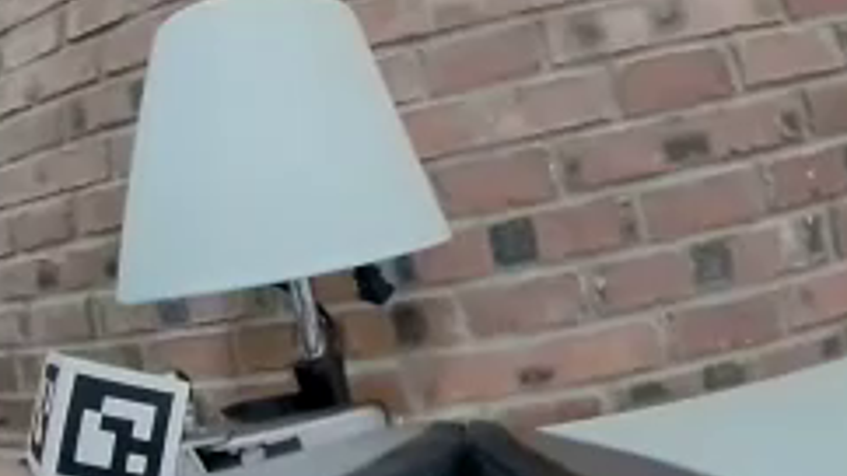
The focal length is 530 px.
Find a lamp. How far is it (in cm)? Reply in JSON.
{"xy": [278, 166], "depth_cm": 26.4}
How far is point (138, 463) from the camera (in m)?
0.21
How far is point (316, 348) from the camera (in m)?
0.34
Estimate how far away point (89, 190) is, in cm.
54.3
